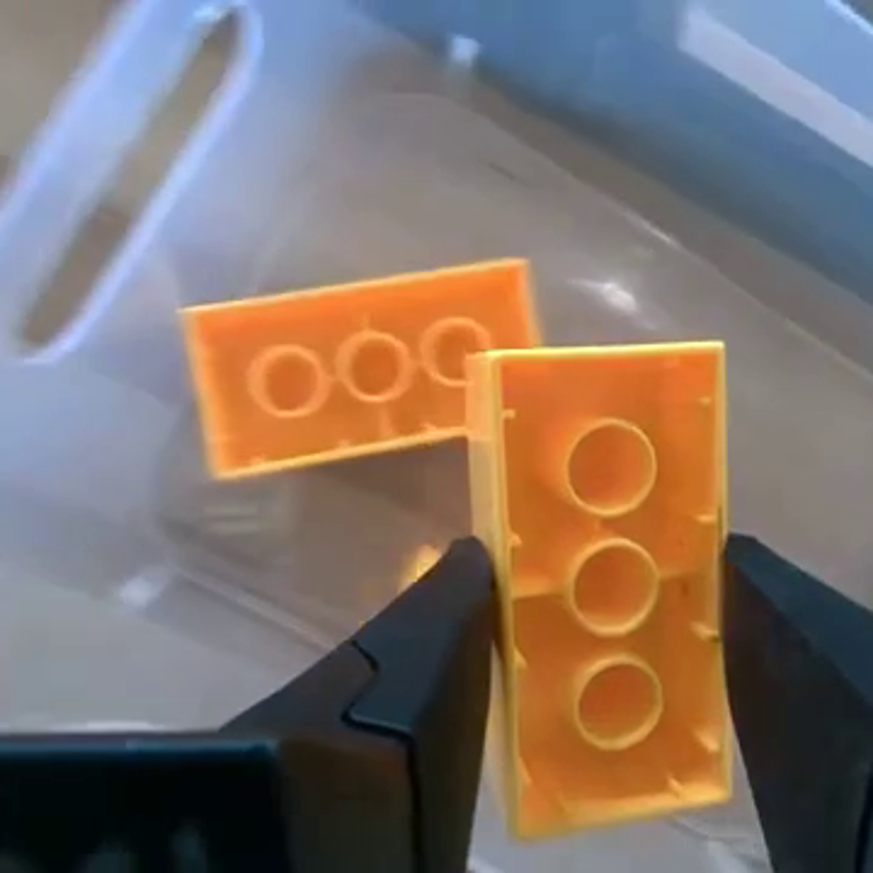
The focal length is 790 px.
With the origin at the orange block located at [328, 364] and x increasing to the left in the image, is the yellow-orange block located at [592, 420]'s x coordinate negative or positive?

negative

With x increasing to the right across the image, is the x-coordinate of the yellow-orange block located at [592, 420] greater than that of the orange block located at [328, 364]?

yes

